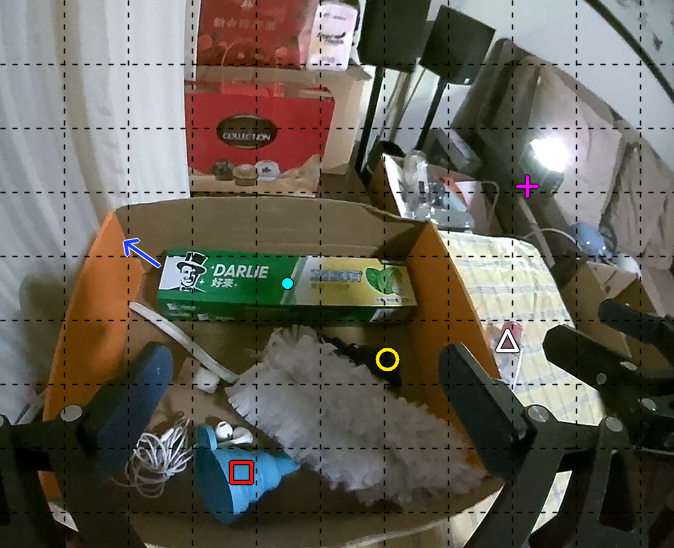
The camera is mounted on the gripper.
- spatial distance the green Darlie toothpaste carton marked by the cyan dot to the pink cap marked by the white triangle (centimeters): 24.9
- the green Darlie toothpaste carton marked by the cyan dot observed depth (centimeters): 27.5
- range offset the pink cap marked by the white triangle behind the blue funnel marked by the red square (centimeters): 15.4
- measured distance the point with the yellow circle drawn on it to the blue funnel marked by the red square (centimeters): 16.6
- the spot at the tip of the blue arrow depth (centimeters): 24.3
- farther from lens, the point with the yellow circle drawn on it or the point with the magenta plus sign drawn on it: point with the magenta plus sign drawn on it
